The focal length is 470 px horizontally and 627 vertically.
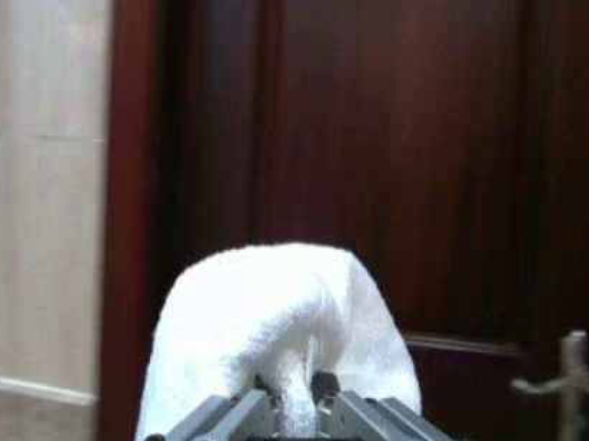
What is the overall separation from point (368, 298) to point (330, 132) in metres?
0.544

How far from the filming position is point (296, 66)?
0.768 m

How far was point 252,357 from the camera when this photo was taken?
0.601 feet

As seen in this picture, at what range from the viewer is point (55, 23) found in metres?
0.735

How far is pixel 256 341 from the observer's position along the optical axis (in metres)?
0.185

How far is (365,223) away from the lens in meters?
0.754

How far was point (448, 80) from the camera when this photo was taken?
2.412 feet

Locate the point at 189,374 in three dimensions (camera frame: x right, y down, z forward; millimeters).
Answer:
(-44, 48, 190)

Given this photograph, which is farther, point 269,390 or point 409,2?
point 409,2

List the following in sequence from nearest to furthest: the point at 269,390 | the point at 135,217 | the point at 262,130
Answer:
the point at 269,390 → the point at 135,217 → the point at 262,130

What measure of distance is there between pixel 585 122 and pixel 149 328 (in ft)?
2.241

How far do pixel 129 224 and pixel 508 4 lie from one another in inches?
24.44

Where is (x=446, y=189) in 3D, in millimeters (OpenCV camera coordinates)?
(234, -37, 736)

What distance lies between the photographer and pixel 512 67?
0.721 m

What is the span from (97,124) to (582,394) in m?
0.795

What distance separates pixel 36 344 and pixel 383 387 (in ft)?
2.257

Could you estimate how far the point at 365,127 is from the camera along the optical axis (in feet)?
2.472

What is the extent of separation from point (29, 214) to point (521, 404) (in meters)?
0.805

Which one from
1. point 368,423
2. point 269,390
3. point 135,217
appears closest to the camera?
point 368,423

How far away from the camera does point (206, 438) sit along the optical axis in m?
0.135

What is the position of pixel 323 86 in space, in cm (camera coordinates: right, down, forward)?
(4.5, -16.4, 76.2)

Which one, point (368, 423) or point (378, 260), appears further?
point (378, 260)

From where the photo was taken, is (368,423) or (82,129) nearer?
(368,423)
